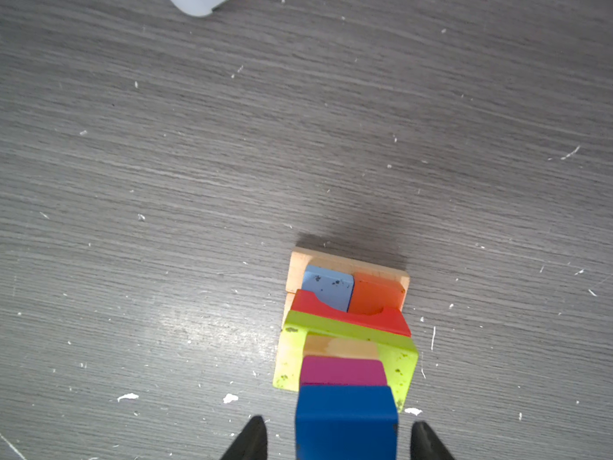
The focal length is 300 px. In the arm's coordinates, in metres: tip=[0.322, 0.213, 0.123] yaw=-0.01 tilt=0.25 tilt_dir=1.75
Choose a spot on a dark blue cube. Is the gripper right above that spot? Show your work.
Dark blue cube: pixel (345, 441)
Where the gripper would land: (339, 434)
Offset right in the picture ≈ 0.003 m
Offset up in the picture ≈ 0.005 m, after correcting for the viewing angle (in raw pixels, the point is below the landing spot)
Picture right, in the arm's axes = (cos(yaw), sin(yaw)) = (cos(-0.01), sin(-0.01)) = (1.000, -0.010)
Picture up, in the arm's axes = (-sin(yaw), cos(yaw)) = (0.010, 1.000)
Move = offset right · picture right + offset up · picture up = 0.003 · (1.000, -0.010) + 0.005 · (0.010, 1.000) = (0.003, 0.005) m
New position = tip + move = (0.322, 0.213) + (0.003, 0.005) = (0.325, 0.218) m
Length of the move = √(0.003² + 0.005²) = 0.006 m
Lined up (within 0.02 m)? 0.006 < 0.02, so yes
